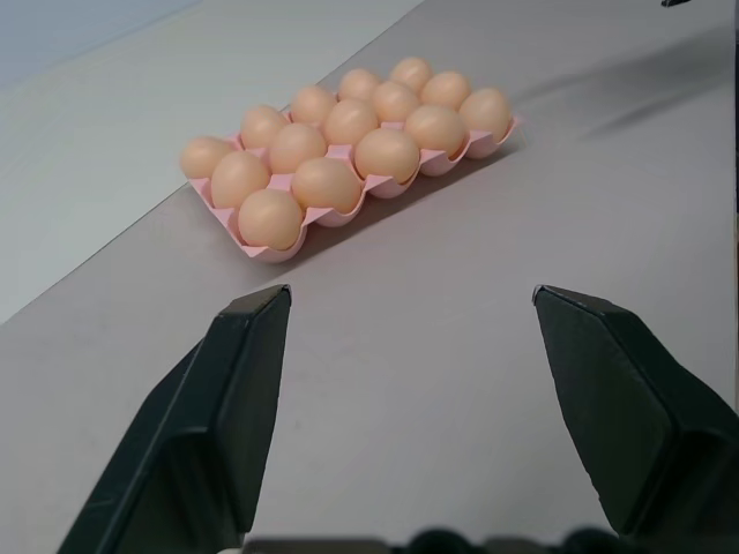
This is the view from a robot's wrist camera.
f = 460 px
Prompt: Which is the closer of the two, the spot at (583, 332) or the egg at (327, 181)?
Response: The spot at (583, 332) is closer to the camera.

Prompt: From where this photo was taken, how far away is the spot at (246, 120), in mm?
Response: It's roughly 337 mm from the lens.

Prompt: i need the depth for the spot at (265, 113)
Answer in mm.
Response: About 336 mm.

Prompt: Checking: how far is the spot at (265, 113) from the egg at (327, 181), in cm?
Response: It comes to 10 cm.

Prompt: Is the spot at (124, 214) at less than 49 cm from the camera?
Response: yes

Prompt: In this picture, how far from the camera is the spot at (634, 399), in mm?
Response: 67 mm.

